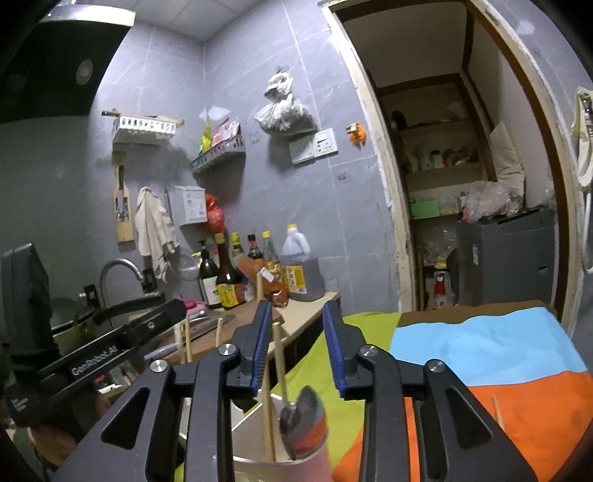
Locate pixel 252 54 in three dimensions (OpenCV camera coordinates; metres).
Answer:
(-0.196, -0.917, 0.778)

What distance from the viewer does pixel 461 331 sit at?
0.29 m

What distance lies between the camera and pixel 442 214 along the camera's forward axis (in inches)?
59.10

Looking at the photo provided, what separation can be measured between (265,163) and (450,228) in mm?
1532

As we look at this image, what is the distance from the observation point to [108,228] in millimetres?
585

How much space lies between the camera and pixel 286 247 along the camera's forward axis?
765 millimetres

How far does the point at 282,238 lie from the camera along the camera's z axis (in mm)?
851

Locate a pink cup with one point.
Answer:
[296,469]

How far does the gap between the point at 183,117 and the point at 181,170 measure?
0.29 meters

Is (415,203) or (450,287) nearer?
(450,287)

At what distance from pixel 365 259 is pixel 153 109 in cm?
107.0

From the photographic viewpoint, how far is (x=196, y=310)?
0.78 m

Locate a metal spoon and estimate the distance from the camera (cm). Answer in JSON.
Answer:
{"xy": [304, 421], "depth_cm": 8.9}

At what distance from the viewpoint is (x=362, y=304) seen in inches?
28.72

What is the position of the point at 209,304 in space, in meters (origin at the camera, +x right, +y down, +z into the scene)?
(-0.317, 0.212, 0.796)

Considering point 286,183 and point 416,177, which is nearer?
point 286,183

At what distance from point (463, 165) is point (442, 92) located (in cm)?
69.1

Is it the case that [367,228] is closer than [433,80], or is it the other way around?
[367,228]

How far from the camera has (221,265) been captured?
76.6 cm
